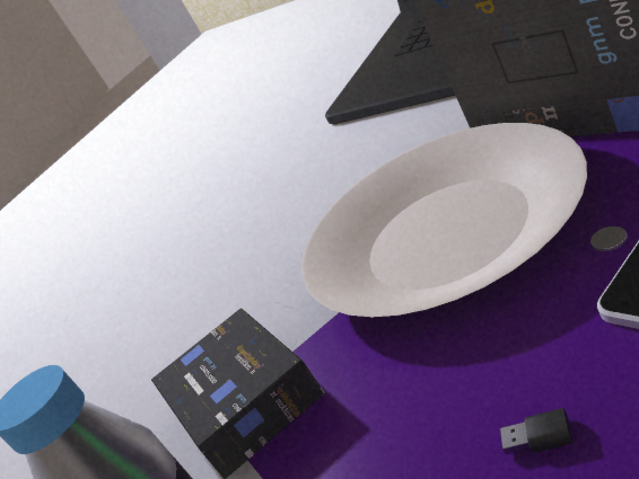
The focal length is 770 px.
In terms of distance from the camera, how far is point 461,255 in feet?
1.565

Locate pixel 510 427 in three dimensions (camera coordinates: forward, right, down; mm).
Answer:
(350, 87, 85)

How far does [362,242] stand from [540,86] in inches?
6.34

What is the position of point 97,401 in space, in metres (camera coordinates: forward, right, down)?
(0.556, -0.157, 0.115)

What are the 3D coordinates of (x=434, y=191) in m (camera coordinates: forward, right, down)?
(0.553, 0.083, -0.035)

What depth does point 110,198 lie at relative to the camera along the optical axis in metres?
0.901

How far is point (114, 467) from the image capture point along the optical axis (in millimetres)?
283

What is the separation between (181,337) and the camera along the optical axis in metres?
0.571

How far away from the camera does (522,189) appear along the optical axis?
0.501 meters

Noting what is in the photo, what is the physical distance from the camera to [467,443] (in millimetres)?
364

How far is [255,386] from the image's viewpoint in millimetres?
429

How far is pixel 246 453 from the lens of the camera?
1.400ft

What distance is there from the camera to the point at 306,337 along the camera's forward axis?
0.496m
